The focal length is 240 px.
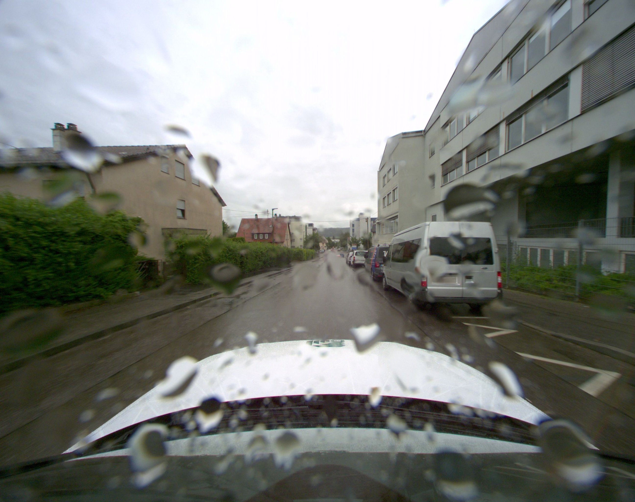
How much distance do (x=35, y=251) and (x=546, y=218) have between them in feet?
81.6

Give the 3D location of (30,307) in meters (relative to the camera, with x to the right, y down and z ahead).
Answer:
(-6.41, 1.26, 5.21)

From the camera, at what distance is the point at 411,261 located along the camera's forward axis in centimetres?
597

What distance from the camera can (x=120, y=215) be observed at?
722 centimetres

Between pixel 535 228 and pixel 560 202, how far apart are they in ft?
12.7

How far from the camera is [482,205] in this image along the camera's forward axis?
2116 cm

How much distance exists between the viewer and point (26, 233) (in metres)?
4.74

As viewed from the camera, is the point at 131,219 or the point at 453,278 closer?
the point at 453,278

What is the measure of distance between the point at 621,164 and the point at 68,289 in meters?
19.3

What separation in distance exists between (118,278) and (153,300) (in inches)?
45.2

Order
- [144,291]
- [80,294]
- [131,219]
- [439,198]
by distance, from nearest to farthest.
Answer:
[80,294] → [131,219] → [144,291] → [439,198]

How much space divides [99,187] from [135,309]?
27.0 ft

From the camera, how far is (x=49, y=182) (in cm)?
1094

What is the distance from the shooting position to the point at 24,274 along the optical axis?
15.9ft

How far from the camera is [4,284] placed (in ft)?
14.9

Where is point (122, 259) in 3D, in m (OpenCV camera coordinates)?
(-6.06, 0.30, 7.23)

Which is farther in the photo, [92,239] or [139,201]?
[139,201]

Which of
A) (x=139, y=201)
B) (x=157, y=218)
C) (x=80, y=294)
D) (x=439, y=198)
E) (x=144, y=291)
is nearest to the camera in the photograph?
(x=80, y=294)

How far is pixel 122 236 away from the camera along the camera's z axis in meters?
7.23

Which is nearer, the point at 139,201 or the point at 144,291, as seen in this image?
the point at 144,291

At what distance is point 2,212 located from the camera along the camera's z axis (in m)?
4.45

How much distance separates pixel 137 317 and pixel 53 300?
193 cm

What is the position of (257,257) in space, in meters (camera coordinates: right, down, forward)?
(-5.22, 0.62, 19.23)
